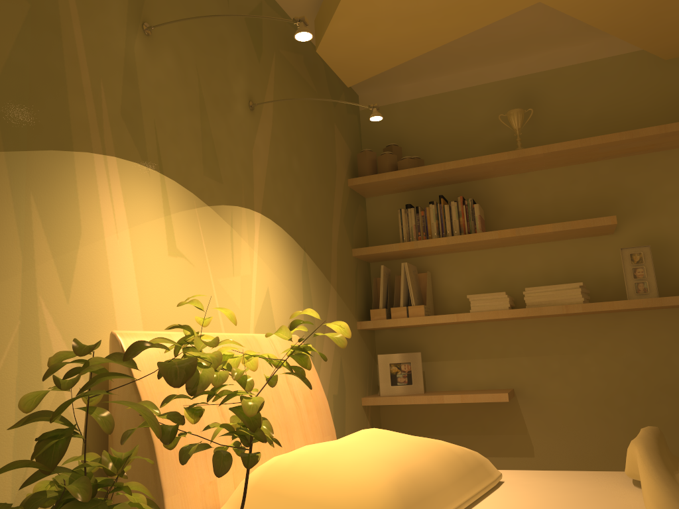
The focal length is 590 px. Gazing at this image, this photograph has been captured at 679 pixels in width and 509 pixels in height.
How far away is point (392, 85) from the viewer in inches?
141

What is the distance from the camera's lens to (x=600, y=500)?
1.55 metres

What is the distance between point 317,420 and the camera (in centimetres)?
213

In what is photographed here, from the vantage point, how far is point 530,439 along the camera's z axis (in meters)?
3.05

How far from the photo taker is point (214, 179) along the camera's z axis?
2007 millimetres

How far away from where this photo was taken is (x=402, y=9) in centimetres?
236

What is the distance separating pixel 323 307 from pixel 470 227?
916 millimetres

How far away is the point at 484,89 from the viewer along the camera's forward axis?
340cm

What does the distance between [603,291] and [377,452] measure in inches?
78.0

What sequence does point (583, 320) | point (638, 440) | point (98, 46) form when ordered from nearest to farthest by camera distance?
point (98, 46), point (638, 440), point (583, 320)

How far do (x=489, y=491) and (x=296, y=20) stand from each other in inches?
56.3

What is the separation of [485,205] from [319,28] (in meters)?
1.36

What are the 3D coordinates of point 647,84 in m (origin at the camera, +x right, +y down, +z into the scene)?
(1.61, -0.89, 3.08)

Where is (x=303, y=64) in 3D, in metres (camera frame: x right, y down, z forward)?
(-0.18, -0.93, 2.88)

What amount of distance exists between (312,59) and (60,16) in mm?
1717

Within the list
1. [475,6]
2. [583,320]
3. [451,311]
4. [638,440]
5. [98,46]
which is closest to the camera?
[98,46]

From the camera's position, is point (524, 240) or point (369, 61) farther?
point (524, 240)

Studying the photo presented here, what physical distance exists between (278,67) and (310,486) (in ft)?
6.07

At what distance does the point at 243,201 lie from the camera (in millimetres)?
2171

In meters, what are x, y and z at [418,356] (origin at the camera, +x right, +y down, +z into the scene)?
(0.43, 0.55, 3.16)

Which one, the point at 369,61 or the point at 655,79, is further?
the point at 655,79

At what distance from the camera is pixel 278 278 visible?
2370mm

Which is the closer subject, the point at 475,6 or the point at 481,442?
the point at 475,6
